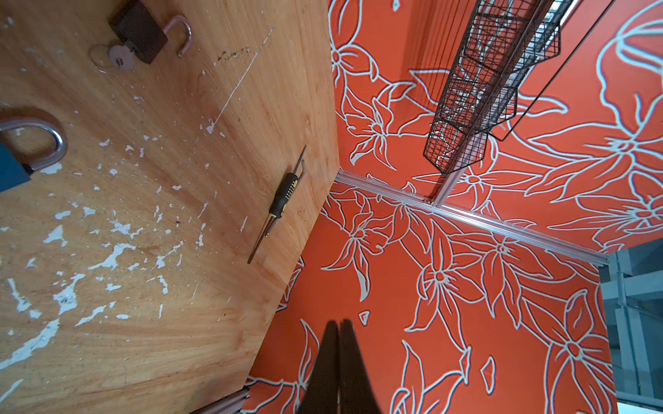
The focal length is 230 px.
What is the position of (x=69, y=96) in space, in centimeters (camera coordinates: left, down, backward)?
(19.0, -6.8, -16.5)

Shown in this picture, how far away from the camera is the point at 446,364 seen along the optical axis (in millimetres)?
668

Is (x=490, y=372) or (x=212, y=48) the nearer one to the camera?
(x=212, y=48)

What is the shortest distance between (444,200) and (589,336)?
53.0 centimetres

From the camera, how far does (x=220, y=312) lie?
1.366ft

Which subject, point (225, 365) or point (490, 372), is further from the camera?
point (490, 372)

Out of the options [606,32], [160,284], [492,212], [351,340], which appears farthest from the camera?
[492,212]

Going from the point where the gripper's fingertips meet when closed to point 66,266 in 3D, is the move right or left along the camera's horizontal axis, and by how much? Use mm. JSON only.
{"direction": "left", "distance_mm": 221}

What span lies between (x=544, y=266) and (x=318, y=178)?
0.798 metres

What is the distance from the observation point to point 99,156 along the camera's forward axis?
0.190 metres

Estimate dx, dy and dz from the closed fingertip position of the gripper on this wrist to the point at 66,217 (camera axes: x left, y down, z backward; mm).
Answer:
(211, -37, -88)

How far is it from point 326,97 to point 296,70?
6.80 inches

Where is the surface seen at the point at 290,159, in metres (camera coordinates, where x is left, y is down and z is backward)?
(0.101, -0.082, -0.509)

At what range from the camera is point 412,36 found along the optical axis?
485mm

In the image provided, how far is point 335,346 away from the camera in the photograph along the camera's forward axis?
77mm

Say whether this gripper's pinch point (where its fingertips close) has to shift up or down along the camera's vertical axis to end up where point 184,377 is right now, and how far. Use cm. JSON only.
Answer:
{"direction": "down", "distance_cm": 21.8}

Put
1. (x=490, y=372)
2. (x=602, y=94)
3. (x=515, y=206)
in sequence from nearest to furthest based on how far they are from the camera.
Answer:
(x=602, y=94) < (x=490, y=372) < (x=515, y=206)

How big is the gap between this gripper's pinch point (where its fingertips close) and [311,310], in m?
0.737

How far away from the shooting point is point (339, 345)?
0.253 ft

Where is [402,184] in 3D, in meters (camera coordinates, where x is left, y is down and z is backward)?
(-0.253, -0.052, -0.896)

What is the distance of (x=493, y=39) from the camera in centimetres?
42.8

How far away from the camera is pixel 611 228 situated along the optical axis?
670 mm

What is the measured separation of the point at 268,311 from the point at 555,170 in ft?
2.712

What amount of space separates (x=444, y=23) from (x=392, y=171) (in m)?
0.466

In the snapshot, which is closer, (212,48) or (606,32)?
(212,48)

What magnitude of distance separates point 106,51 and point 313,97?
38.4 centimetres

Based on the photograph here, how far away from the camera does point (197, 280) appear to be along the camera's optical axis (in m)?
0.339
